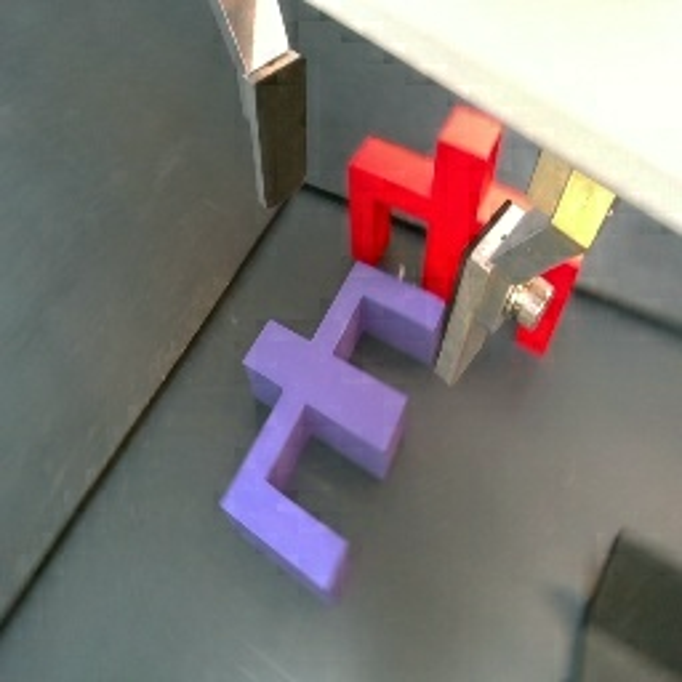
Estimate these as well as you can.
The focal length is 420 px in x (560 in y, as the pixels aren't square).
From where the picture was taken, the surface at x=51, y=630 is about 9.0 in away.
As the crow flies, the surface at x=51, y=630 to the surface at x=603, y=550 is 12.0 in.
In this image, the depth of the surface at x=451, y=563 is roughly 9.0 in.
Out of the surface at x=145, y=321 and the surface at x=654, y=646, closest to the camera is the surface at x=654, y=646.
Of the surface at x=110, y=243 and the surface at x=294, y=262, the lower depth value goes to the surface at x=110, y=243.
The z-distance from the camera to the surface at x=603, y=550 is 8.9 in.
